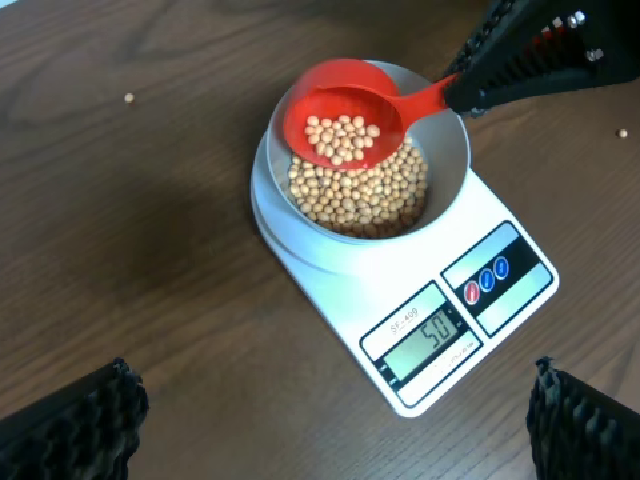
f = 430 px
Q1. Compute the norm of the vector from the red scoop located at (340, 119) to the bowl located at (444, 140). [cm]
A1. 7.9

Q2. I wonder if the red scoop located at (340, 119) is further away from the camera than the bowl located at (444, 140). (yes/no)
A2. No

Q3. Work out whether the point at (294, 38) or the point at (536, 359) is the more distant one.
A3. point at (294, 38)

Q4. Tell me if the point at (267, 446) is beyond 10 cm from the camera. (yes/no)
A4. Yes

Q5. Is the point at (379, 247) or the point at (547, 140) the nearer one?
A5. point at (379, 247)

